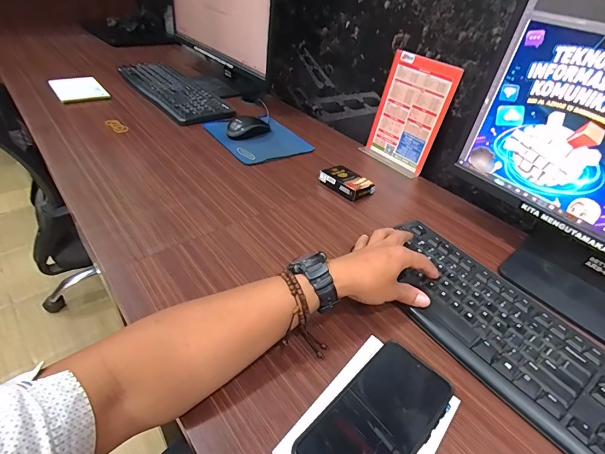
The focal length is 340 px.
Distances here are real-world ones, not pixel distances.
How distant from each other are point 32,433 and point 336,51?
87.6 cm

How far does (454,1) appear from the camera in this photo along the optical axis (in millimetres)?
596

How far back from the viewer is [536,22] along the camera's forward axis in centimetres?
43.7

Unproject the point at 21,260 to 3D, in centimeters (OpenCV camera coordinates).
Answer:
(-116.3, 13.9, 141.6)

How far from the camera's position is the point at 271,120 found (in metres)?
0.843

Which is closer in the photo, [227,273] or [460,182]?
[227,273]

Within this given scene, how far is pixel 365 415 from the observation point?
0.313 m

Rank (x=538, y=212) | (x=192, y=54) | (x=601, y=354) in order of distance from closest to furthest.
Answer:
(x=601, y=354)
(x=538, y=212)
(x=192, y=54)

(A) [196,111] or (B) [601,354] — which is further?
(A) [196,111]

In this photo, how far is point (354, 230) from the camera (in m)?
0.583

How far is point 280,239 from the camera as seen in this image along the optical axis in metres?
0.518

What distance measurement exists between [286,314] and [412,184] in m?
0.491

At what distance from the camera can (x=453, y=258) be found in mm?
496

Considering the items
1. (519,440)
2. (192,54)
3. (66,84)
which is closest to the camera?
(519,440)

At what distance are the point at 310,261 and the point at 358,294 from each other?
65mm

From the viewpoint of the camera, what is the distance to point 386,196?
0.670 metres

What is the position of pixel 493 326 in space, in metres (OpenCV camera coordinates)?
(0.226, 0.118, 0.405)

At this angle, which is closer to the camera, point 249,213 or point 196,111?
point 249,213

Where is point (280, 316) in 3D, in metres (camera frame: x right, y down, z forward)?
(-0.021, 0.087, 0.332)

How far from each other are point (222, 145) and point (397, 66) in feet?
1.321

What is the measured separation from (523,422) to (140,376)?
36.4 centimetres

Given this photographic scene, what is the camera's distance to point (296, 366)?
36.2cm

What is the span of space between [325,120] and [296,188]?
37.8 cm
